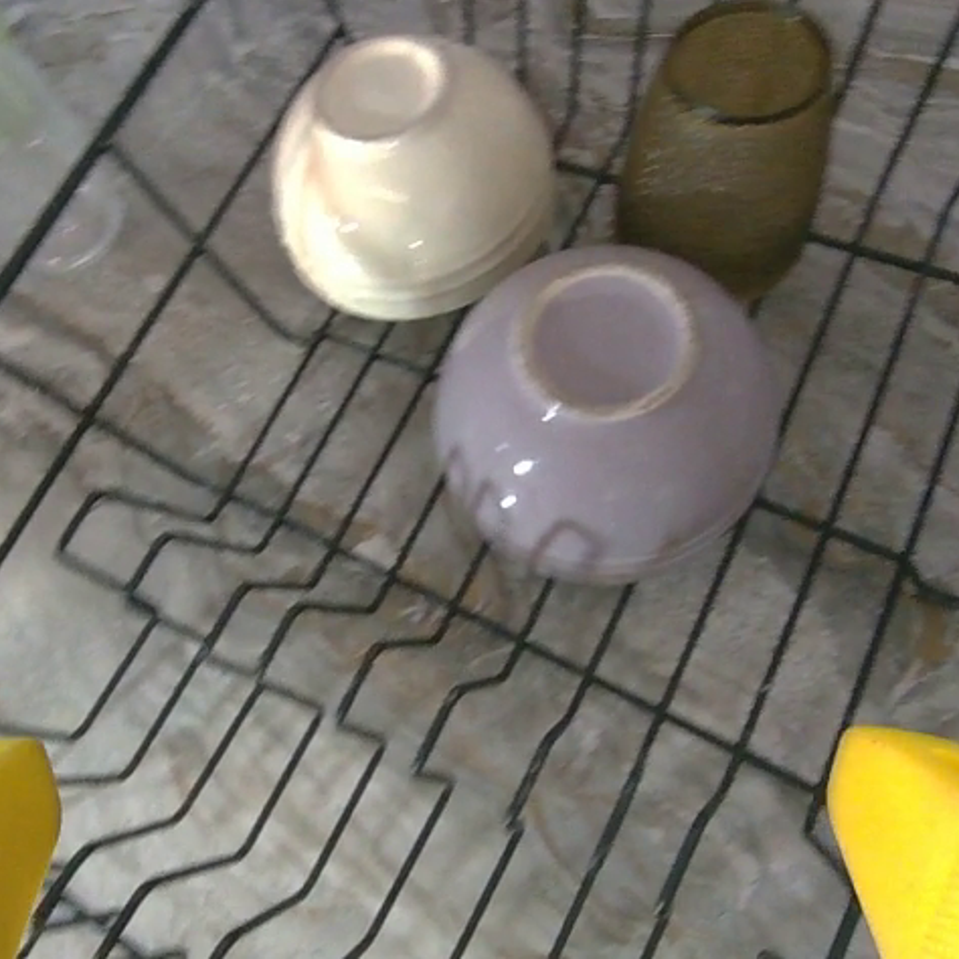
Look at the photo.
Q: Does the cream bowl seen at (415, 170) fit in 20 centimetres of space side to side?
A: yes
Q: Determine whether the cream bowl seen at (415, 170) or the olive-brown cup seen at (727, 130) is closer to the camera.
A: olive-brown cup
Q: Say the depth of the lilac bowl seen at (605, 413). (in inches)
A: 8.5
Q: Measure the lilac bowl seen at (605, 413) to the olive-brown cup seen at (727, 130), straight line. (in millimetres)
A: 93
